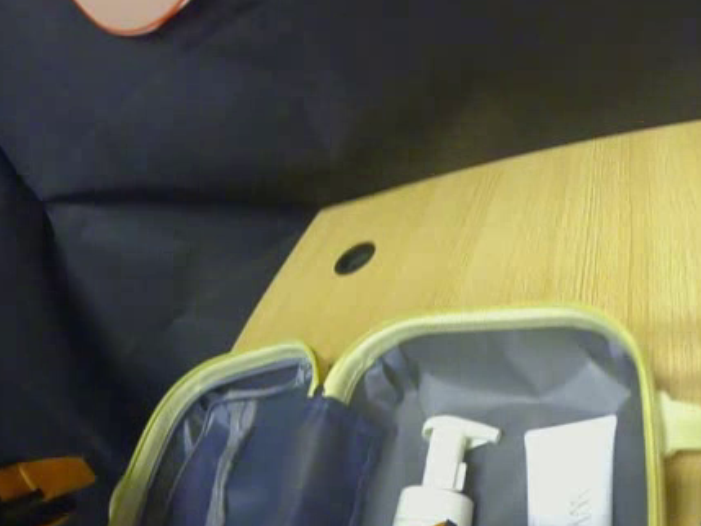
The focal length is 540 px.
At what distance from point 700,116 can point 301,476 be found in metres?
0.482

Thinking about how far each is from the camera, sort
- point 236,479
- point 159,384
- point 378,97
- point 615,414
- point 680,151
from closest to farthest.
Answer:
point 615,414 < point 236,479 < point 680,151 < point 378,97 < point 159,384

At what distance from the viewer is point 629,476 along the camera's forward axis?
0.210 metres

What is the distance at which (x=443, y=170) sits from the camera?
1.909 ft

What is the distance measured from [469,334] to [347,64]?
1.130ft

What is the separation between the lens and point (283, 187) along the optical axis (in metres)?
0.676

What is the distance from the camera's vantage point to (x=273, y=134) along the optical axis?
60.3cm

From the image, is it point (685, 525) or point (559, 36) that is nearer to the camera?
point (685, 525)

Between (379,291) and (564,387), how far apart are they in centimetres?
24.8

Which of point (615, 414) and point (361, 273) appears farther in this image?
point (361, 273)

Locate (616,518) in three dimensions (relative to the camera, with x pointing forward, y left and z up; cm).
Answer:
(20.2, -11.8, -14.2)

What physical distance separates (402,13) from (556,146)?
222 millimetres

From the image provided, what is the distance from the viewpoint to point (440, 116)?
1.696 feet

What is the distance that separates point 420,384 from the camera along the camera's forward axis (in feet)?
1.114

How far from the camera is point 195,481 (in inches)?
15.31

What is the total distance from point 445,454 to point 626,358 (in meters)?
0.126

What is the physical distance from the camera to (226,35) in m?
0.500

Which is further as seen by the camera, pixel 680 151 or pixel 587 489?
pixel 680 151

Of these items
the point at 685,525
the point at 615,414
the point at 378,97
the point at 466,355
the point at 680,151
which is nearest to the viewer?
the point at 685,525

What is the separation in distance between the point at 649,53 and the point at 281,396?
1.455 feet

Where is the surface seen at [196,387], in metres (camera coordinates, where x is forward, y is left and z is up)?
(0.425, 0.137, -0.111)

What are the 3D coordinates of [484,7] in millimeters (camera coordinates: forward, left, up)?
(400, -92, 253)

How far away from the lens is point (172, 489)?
1.300ft
